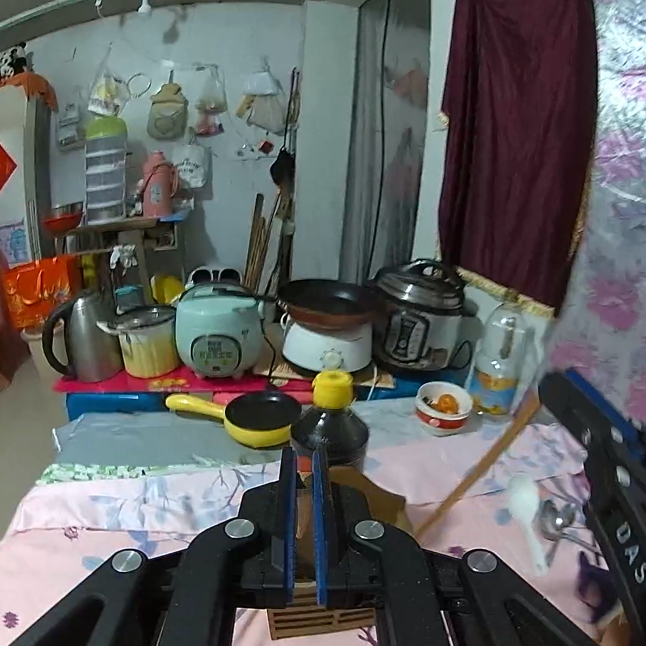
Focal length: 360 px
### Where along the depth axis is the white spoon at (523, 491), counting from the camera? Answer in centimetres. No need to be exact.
48 cm

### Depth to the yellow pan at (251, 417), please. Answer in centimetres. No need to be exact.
67 cm

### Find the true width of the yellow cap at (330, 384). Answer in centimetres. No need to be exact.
3 cm

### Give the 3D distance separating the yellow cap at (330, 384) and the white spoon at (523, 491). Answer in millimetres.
416 mm

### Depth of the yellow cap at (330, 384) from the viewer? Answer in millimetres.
311 mm

